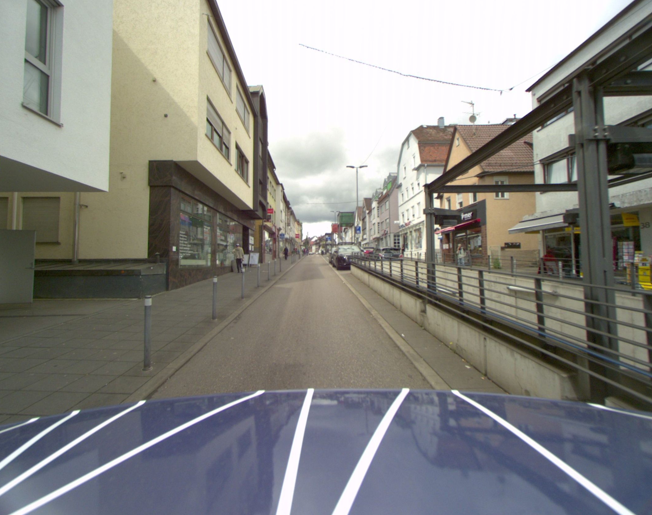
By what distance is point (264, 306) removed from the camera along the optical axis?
799cm

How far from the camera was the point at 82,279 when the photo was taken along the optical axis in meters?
7.51

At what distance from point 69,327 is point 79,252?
16.0 ft

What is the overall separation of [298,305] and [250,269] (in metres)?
12.1

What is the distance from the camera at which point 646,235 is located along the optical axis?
10.9 m

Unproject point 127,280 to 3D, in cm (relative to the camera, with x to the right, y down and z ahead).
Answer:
(-556, 64, 756)

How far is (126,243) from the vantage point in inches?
353

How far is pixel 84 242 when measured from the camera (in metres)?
8.90

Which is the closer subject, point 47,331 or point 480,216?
point 47,331

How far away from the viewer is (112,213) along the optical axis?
8.95 meters

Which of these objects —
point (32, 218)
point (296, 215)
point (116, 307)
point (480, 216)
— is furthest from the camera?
point (296, 215)

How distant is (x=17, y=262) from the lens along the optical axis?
21.0 ft

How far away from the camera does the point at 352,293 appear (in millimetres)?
9840

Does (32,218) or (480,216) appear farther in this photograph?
(480,216)

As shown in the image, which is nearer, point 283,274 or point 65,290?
point 65,290

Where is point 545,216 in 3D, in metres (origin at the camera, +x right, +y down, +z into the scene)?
(10.64, -2.00, 14.24)

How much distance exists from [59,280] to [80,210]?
8.59 feet

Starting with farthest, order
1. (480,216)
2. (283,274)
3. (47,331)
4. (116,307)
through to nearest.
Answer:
(480,216)
(283,274)
(116,307)
(47,331)

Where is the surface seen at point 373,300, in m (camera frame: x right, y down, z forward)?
(1.38, 1.28, 8.47)

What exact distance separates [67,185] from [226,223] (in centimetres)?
1061

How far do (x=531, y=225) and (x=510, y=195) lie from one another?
461 inches

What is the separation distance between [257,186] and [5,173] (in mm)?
14107

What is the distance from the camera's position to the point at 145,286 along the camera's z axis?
7.96 m
